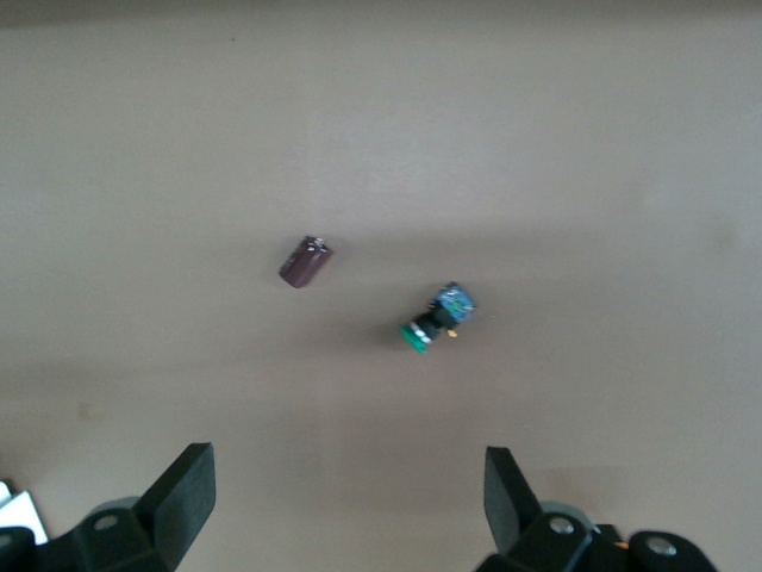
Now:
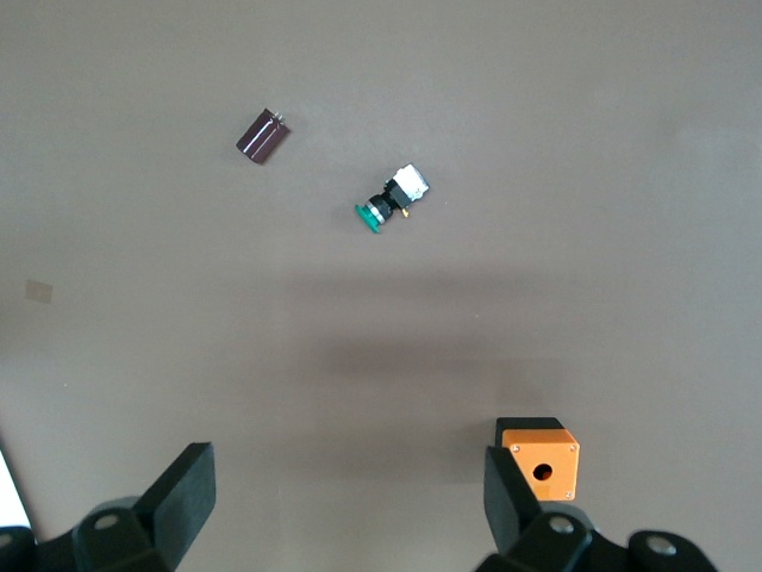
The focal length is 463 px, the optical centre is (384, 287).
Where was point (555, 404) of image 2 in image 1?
[611, 509]
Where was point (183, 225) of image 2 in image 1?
[228, 347]
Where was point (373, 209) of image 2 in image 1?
[419, 332]
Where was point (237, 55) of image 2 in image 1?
[276, 181]
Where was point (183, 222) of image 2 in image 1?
[228, 344]
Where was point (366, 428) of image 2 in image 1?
[415, 537]
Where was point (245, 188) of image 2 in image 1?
[288, 310]
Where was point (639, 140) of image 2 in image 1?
[695, 246]
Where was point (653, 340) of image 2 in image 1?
[714, 446]
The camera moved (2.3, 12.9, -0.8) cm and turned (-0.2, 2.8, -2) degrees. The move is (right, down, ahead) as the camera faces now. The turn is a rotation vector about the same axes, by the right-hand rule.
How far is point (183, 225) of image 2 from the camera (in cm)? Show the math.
Match in image 1: (228, 347)
Lens distortion: small
Corrected for the turn = (228, 347) rotated by (0.2, -2.8, 2) degrees = (200, 340)
Shift in y = 340 - 225 = 115 px
Pixels from centre = 340 - 287 = 53 px
Depth = (focal length * move down - pixels from centre * move ahead) / shift = (463 * 12.9 - 53 * (-0.8)) / 115 = (5972.7 - (-42.4)) / 115 = 6015.1 / 115 = 52.3 cm
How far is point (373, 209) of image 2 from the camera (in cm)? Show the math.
Match in image 1: (419, 332)
Lens distortion: small
Corrected for the turn = (419, 332) rotated by (0.2, -2.8, 2) degrees = (395, 331)
Shift in y = 331 - 209 = 122 px
Pixels from centre = 331 - 287 = 44 px
Depth = (focal length * move down - pixels from centre * move ahead) / shift = (463 * 12.9 - 44 * (-0.8)) / 122 = (5972.7 - (-35.2)) / 122 = 6007.9 / 122 = 49.2 cm
